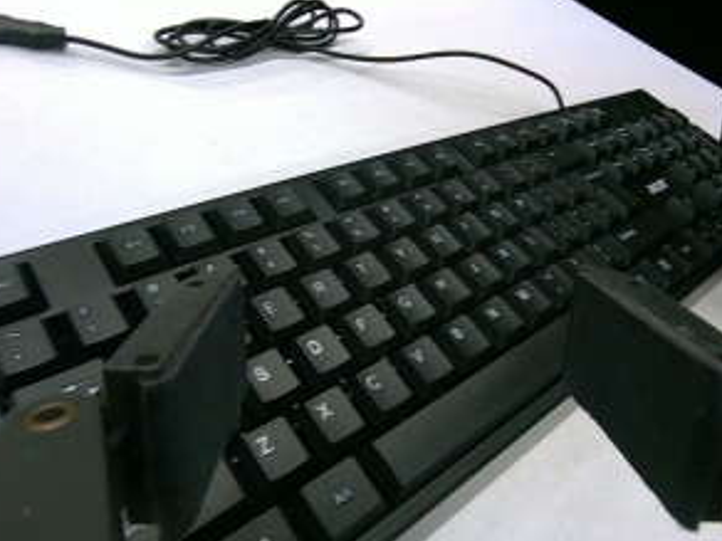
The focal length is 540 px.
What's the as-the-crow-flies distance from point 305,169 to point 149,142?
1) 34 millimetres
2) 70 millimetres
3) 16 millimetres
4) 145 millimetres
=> 2
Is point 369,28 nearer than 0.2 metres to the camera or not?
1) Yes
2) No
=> 2
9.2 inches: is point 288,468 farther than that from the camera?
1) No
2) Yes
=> 1
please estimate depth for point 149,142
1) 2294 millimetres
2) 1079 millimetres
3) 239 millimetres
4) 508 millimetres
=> 3
